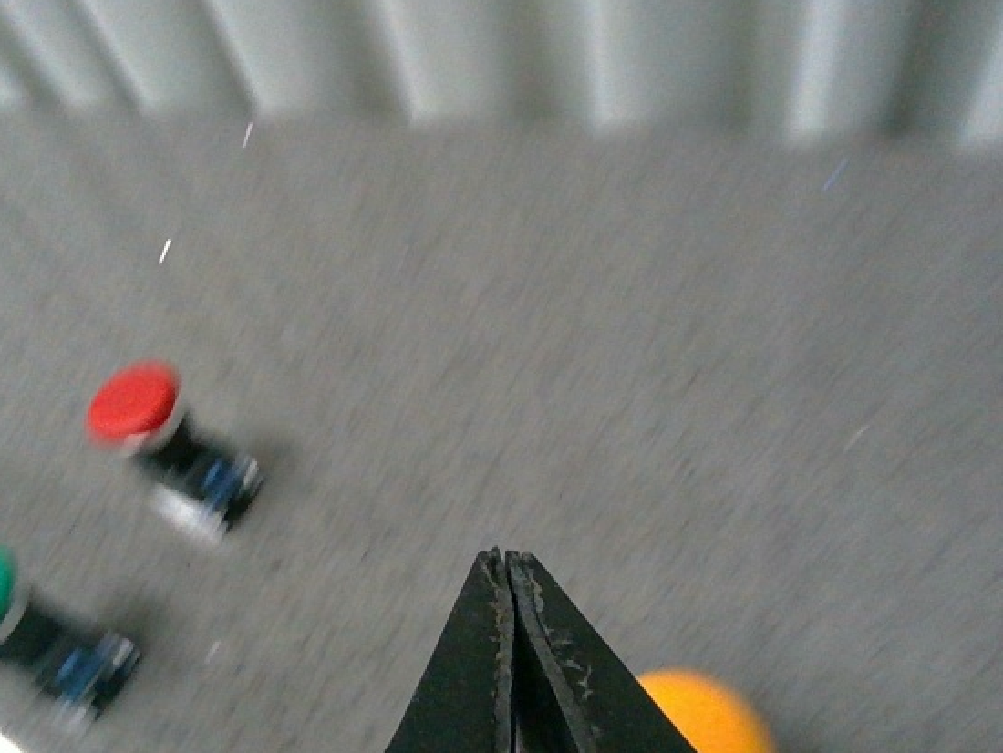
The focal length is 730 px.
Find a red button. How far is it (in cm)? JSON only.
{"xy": [134, 403], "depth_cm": 28.3}
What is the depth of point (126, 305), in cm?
46.8
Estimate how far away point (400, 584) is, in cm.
28.7
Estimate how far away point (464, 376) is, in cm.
35.0
